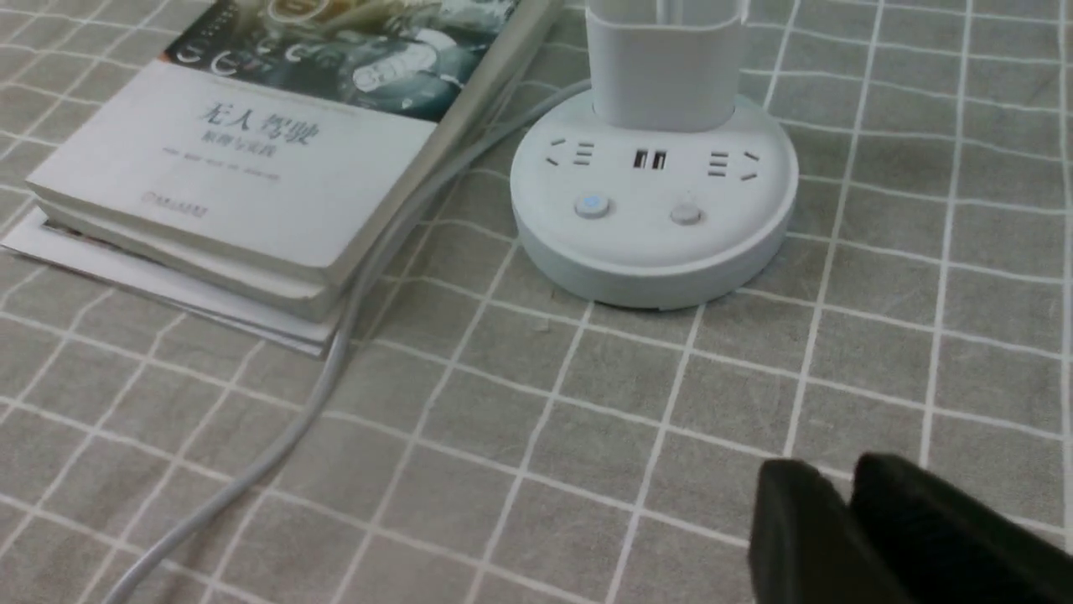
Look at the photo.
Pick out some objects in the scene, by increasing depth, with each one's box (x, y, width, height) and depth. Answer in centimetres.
1. white round device: [511, 91, 288, 219]; 34.2 cm
2. book: [27, 0, 535, 321]; 38.1 cm
3. book: [0, 208, 342, 149]; 40.3 cm

